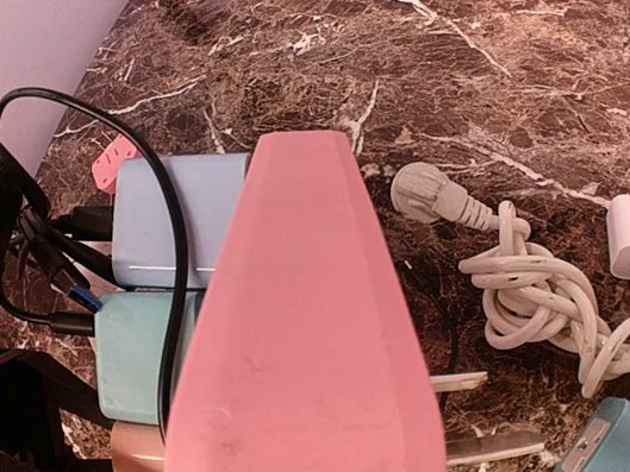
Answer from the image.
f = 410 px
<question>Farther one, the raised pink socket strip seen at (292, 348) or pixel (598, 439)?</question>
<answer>pixel (598, 439)</answer>
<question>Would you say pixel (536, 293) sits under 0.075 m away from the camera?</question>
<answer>no</answer>
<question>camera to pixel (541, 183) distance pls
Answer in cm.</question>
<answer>about 23.8 cm</answer>
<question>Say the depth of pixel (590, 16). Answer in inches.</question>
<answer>about 10.0 in</answer>
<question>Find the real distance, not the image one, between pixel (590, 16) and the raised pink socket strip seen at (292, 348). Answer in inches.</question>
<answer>about 14.4 in</answer>
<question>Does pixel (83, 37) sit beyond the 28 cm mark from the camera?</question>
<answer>yes</answer>
